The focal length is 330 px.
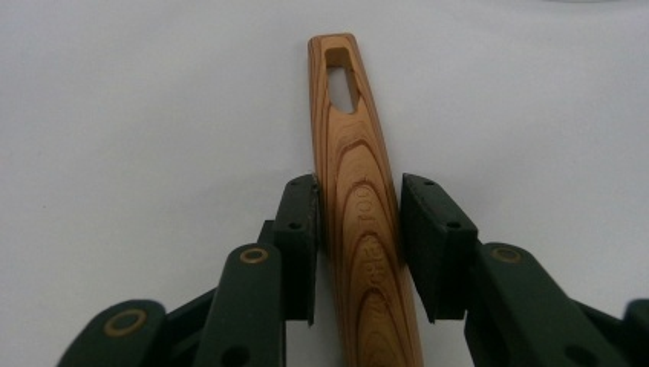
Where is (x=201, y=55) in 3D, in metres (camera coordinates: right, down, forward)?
(-0.043, -0.044, 0.114)

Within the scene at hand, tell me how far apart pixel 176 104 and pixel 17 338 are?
91 millimetres

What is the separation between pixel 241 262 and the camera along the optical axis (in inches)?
2.62

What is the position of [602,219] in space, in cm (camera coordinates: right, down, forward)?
(9.3, 1.2, 11.0)

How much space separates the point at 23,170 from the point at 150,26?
6.5 centimetres

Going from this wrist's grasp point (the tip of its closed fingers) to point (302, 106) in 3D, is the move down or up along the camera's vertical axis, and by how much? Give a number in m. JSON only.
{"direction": "up", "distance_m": 0.034}

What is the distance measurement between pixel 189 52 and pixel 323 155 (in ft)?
0.21

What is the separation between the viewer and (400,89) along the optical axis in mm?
113

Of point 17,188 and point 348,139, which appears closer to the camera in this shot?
point 348,139

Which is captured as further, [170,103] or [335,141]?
[170,103]

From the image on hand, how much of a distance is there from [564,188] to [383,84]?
70 millimetres

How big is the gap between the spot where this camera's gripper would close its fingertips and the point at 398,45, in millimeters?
58

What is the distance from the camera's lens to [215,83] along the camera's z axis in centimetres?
11.4

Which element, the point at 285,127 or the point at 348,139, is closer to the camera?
the point at 348,139

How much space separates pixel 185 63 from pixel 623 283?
0.540ft

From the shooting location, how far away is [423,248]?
0.261 ft

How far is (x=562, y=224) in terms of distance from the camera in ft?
0.36

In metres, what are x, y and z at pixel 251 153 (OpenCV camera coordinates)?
(-0.024, -0.010, 0.112)

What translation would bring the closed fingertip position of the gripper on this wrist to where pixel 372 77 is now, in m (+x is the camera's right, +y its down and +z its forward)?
(0.007, -0.044, 0.000)

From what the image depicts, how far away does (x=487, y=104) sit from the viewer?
0.371 ft

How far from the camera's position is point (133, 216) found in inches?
4.32

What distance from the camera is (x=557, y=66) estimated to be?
0.11 m

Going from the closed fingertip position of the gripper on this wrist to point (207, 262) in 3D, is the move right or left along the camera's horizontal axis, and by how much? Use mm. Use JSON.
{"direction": "left", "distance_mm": 48}

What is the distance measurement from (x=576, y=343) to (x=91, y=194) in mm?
132

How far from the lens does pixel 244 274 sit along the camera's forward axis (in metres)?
0.06
